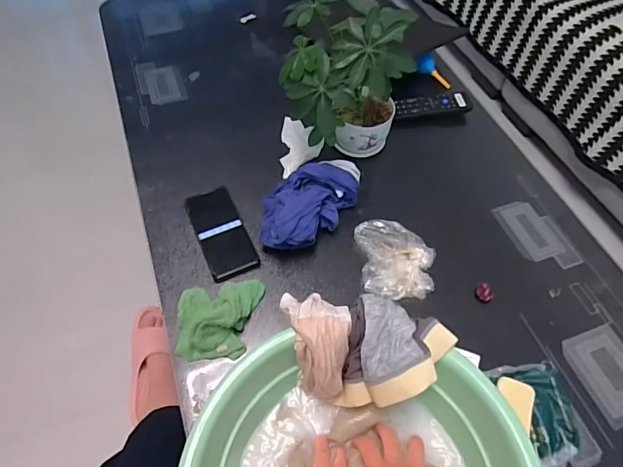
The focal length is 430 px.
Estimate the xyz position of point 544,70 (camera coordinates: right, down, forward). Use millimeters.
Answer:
(655, -460, 1224)

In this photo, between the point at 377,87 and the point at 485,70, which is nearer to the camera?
the point at 377,87

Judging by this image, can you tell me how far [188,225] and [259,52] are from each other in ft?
1.561

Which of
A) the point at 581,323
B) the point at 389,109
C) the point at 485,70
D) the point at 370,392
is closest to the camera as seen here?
the point at 370,392

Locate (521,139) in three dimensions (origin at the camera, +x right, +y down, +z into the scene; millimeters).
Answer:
(679, -305, 1406)

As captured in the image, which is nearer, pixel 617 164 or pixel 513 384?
pixel 513 384

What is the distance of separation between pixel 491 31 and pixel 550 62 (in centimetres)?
24.9

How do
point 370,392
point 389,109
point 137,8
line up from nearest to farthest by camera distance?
point 370,392
point 389,109
point 137,8

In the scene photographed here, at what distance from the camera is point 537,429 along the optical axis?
1.814ft

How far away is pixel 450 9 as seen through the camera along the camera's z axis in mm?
1497

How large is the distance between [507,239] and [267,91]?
54.5cm

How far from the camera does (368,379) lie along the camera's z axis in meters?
0.482

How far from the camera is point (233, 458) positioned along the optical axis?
1.581 feet

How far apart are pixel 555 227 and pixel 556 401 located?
298mm

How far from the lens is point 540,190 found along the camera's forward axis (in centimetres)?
76.3

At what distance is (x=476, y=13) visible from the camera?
140.8 cm

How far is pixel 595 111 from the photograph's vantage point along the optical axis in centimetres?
112.4

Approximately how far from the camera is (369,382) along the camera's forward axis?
1.587 ft

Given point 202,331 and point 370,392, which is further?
point 202,331

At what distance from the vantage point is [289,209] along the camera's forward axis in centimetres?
64.5

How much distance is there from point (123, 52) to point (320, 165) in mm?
572

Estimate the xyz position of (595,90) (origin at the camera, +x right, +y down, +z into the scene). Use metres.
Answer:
(0.725, -0.365, 1.111)

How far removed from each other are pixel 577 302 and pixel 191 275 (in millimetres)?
589
